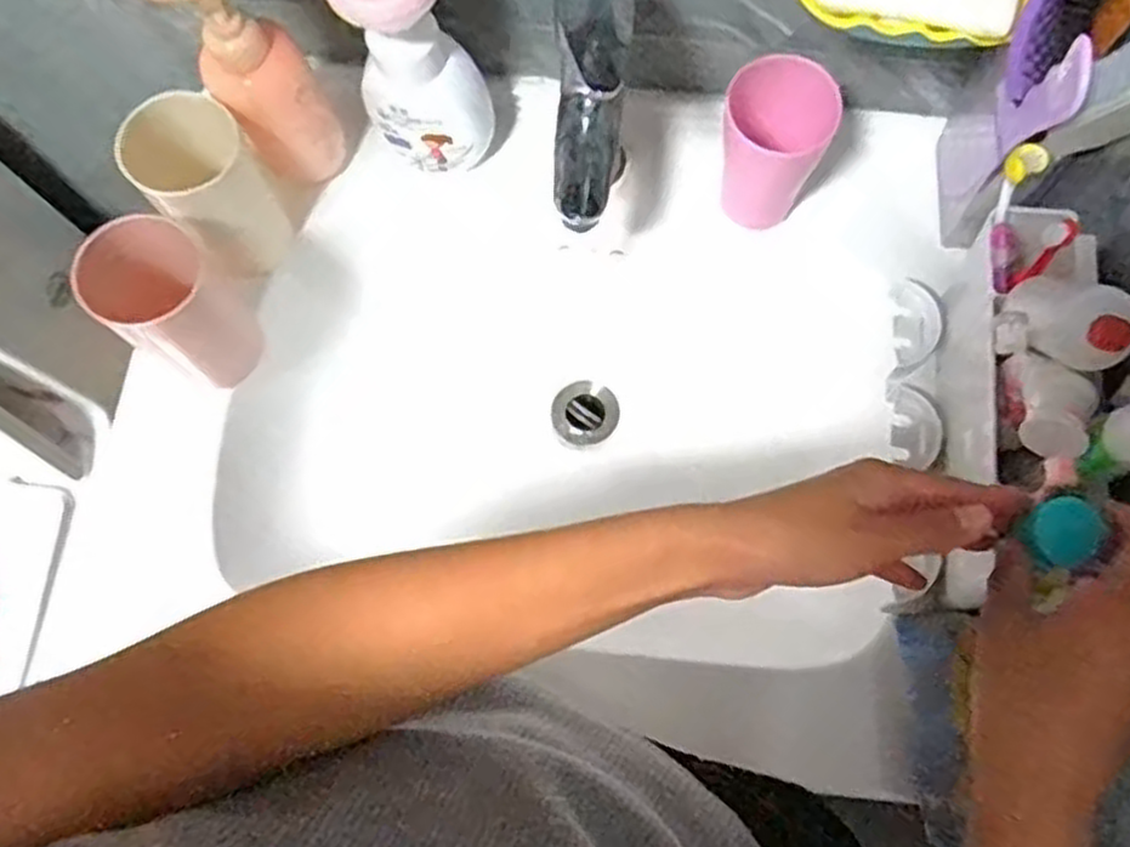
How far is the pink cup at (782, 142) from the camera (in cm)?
56.8
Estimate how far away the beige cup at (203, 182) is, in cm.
55.8
